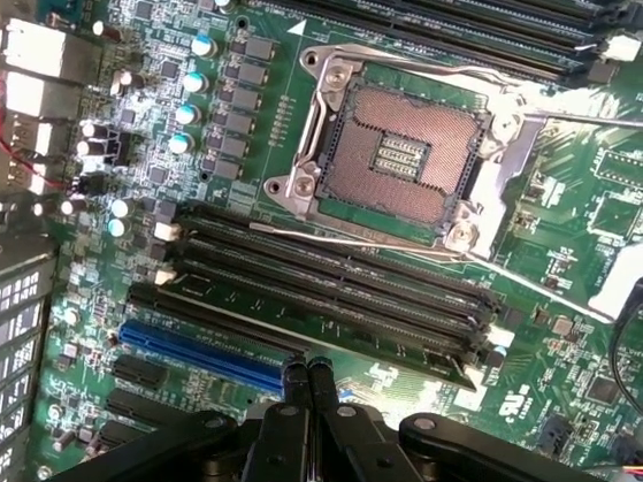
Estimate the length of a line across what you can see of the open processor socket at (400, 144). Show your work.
Actual size ≈ 8.6 cm
Endpoints: (305, 125), (521, 170)
Apparent size = √((521 - 305)² + (170 - 125)²) = 221 px
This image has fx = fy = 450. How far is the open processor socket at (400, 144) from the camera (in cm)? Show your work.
Depth = focal length × actual size / apparent size = 450 × 8.6 / 221 = 17.5 cm
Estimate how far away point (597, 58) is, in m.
0.162
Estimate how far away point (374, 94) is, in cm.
18.5
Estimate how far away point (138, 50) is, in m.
0.197
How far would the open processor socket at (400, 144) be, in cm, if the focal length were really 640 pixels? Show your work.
Depth = focal length × actual size / apparent size = 640 × 8.6 / 221 = 24.9 cm
